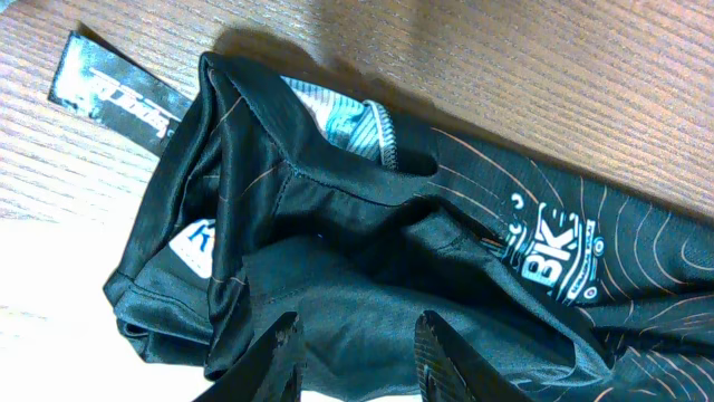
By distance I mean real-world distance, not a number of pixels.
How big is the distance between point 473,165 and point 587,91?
0.187ft

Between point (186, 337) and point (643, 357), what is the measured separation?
245mm

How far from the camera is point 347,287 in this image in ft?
0.447

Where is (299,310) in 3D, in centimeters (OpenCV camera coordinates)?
(-2.3, 4.1, 13.7)

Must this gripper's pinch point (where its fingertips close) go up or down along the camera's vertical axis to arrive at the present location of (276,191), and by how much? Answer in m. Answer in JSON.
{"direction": "up", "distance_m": 0.037}

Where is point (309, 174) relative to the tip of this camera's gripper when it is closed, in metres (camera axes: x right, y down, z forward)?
(-0.017, -0.043, 0.032)

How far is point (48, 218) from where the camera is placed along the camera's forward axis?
16.6 cm

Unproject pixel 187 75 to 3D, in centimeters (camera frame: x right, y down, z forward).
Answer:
(-6.8, -4.9, 14.1)

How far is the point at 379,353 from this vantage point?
15.0cm

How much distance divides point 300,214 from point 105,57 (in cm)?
9.5

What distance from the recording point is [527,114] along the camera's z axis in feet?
0.503

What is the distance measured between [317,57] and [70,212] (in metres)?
0.134

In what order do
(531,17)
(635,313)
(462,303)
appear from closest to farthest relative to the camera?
(531,17), (462,303), (635,313)

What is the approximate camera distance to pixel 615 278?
18.2 centimetres

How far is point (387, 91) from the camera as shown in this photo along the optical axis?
14.7 cm

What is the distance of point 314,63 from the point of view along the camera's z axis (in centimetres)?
14.1

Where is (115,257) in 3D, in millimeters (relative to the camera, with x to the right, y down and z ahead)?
(-121, 28, 177)

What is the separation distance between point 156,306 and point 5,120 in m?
0.099

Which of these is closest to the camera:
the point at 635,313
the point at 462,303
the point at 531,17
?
the point at 531,17

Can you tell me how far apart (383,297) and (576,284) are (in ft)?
0.341

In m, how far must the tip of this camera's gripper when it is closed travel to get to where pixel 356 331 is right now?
0.052

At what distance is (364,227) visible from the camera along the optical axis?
15.0 centimetres

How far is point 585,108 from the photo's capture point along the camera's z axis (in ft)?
0.503

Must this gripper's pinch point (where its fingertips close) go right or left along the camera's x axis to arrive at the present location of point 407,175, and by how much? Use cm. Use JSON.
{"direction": "right", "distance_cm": 1.9}

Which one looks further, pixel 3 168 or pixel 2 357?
pixel 2 357

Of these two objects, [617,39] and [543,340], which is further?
[543,340]
